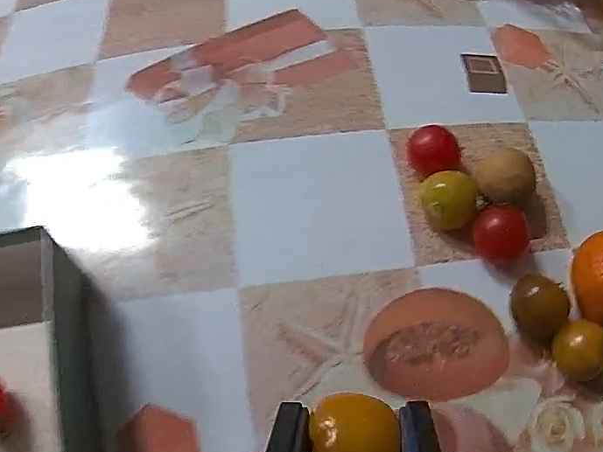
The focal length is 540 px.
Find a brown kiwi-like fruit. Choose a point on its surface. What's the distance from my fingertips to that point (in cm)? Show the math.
Where the fingertips would meet: pixel (353, 419), depth ≈ 13.1 cm
Brown kiwi-like fruit: pixel (505, 175), depth ≈ 19.5 cm
Forward = object depth − fingertip depth = 19.5 − 13.1 = 6.4 cm
Right of the fingertips ≈ 5.7 cm
Down from the fingertips ≈ -7.4 cm
Straight-line distance = √(forward² + right² + down²) = √(6.4² + 5.7² + (-7.4)²) = 11.3 cm
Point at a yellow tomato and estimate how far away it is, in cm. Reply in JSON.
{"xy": [354, 438], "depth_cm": 11.2}
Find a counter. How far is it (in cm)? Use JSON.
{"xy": [173, 170], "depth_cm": 21.1}
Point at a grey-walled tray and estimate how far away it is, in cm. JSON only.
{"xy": [69, 312], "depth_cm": 16.6}
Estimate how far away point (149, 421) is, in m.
0.174
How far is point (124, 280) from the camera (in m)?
0.192
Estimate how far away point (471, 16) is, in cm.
25.7
